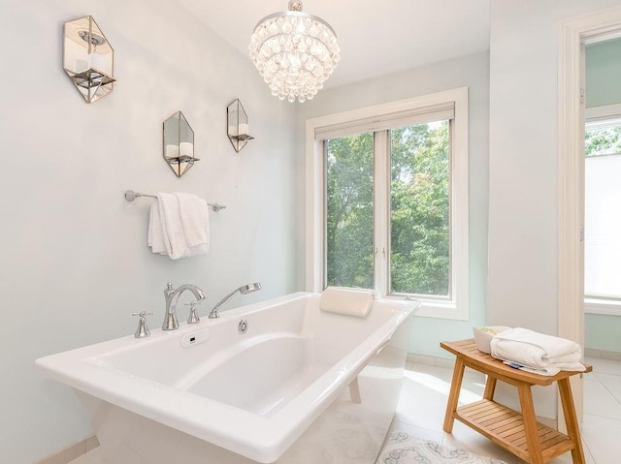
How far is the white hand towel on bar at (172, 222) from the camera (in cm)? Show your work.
Endpoints: (164, 192), (178, 259)
Real size ≈ 37.4 cm
Size in the image = √((178 - 164)² + (259 - 192)²) = 68 px
Focal length ≈ 320 px
Distance from the camera = focal length · real size / size in the image = 320 · 37.4 / 68 = 176.0 cm
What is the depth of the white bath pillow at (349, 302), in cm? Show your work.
Endpoints: (320, 298), (372, 305)
Real size ≈ 36.4 cm
Size in the image = √((372 - 320)² + (305 - 298)²) = 52 px
Distance from the camera = focal length · real size / size in the image = 320 · 36.4 / 52 = 224.0 cm
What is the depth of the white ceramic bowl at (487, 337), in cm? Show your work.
Endpoints: (472, 328), (510, 328)
Real size ≈ 19.2 cm
Size in the image = 510 - 472 = 38 px
Distance from the camera = focal length · real size / size in the image = 320 · 19.2 / 38 = 161.7 cm
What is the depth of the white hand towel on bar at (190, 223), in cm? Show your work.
Endpoints: (188, 193), (201, 254)
Real size ≈ 36.6 cm
Size in the image = √((201 - 188)² + (254 - 193)²) = 62 px
Distance from the camera = focal length · real size / size in the image = 320 · 36.6 / 62 = 188.9 cm
